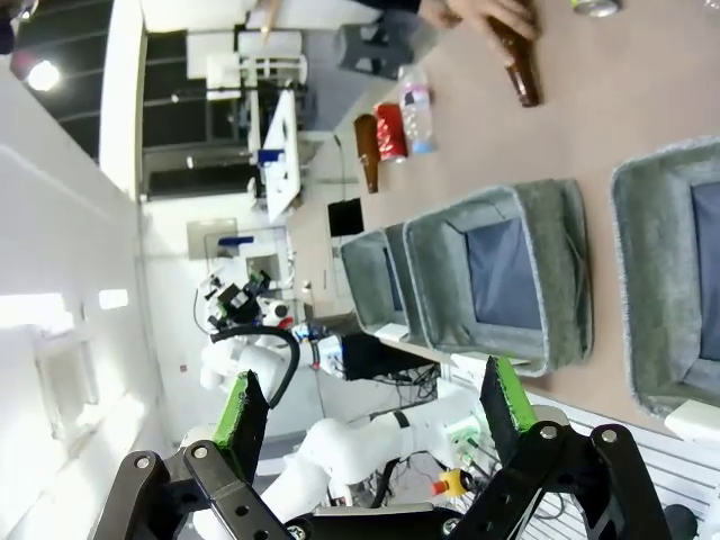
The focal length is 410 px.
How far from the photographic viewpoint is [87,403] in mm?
2401

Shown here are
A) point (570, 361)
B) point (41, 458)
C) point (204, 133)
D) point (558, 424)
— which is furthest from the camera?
point (204, 133)

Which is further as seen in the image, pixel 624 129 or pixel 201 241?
pixel 201 241

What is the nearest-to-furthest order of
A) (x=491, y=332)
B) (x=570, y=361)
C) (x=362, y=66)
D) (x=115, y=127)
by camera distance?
(x=570, y=361)
(x=491, y=332)
(x=362, y=66)
(x=115, y=127)

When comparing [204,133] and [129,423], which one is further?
[204,133]

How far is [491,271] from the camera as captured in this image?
59.1 centimetres

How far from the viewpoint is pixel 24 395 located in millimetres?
1576

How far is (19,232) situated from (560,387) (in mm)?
2660

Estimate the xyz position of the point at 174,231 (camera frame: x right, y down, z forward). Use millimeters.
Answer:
(-2325, -563, 4605)

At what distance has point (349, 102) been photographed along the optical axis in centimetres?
306.6

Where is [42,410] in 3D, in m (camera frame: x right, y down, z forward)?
(-1.863, 0.765, 1.739)

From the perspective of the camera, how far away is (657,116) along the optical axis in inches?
11.99

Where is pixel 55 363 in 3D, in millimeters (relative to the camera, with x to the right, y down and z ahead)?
(-1986, 555, 2048)

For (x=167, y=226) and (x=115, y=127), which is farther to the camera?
(x=167, y=226)

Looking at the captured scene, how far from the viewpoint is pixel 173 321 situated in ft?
15.198

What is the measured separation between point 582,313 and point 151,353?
4994 millimetres

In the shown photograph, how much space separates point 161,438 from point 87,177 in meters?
2.925

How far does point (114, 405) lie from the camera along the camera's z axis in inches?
115.30

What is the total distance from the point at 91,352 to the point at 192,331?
2010 millimetres

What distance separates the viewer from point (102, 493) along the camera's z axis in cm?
219.4

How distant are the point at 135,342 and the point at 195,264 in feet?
4.040

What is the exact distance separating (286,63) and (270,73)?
0.658 ft

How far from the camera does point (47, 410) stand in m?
1.804
